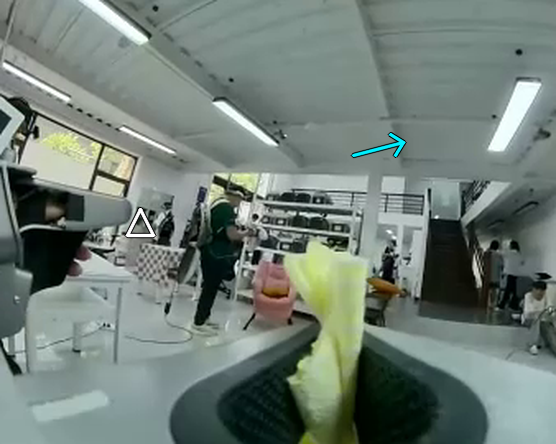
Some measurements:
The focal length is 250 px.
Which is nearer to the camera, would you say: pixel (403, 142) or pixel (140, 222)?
pixel (403, 142)
